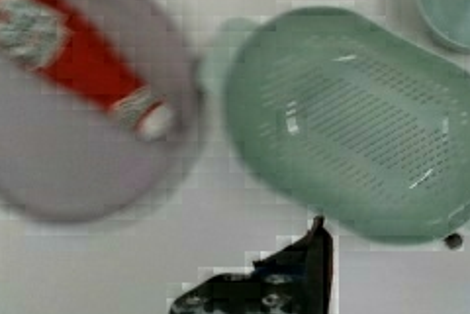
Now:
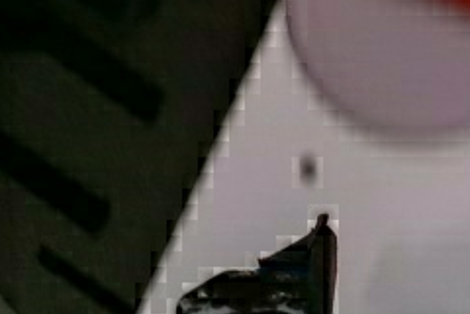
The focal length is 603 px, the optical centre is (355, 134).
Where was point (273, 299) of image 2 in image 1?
on the gripper
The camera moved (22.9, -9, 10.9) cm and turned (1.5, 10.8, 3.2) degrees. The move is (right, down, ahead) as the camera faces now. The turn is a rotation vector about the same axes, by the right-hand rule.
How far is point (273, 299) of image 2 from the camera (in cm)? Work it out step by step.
In image 1: it moves with the camera, so can't triangulate
Estimated depth ~ 11.5 cm
